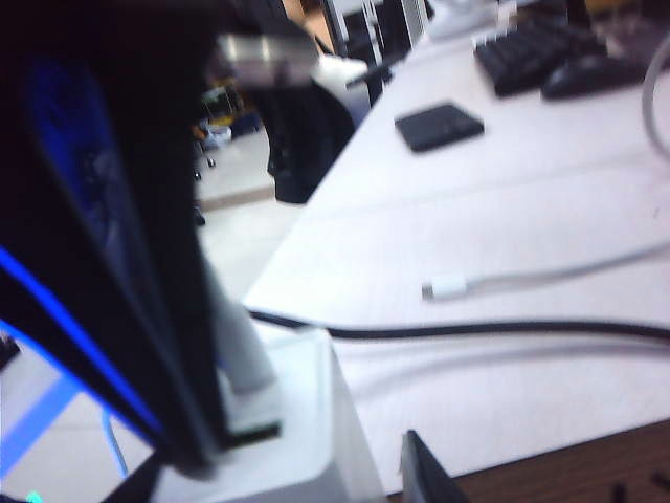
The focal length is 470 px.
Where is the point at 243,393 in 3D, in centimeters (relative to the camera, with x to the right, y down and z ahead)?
(-1.9, 2.8, 9.4)

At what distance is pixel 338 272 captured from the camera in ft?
1.154

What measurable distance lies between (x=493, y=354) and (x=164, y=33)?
20.2cm

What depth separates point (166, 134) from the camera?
0.281 feet

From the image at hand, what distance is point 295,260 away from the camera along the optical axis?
1.284ft

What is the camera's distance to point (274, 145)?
1834 millimetres

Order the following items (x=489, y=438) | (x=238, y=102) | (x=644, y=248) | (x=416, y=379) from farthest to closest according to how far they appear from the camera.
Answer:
(x=238, y=102)
(x=644, y=248)
(x=416, y=379)
(x=489, y=438)

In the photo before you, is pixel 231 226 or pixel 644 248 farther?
pixel 231 226

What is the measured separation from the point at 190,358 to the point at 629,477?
0.415 feet

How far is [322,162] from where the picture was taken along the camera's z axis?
177.1cm

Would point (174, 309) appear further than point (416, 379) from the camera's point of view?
No

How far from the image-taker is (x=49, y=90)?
0.089 meters

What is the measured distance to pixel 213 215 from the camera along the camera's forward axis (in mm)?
3079

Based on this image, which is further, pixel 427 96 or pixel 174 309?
pixel 427 96

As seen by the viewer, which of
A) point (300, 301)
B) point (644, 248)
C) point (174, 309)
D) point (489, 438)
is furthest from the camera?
point (300, 301)

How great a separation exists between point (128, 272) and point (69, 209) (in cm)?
1.5

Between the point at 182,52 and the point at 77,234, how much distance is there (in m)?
0.038

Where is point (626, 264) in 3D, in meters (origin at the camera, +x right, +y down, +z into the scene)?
(0.155, 0.008, 0.261)

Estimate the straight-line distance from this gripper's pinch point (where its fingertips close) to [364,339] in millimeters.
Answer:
156

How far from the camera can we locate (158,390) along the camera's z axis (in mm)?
74

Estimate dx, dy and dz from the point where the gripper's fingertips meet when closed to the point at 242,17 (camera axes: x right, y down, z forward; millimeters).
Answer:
(-18, -100, 33)

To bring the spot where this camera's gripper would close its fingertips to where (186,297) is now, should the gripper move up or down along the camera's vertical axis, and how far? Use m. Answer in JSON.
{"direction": "up", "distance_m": 0.029}

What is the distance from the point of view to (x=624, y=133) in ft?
1.356

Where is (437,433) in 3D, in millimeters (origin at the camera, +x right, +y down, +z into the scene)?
(41, 77, 202)

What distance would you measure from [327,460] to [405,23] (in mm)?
3819

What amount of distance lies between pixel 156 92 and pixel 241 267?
220.2 centimetres

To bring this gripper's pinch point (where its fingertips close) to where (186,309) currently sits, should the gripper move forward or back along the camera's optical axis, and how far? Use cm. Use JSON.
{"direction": "back", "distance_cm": 1.8}
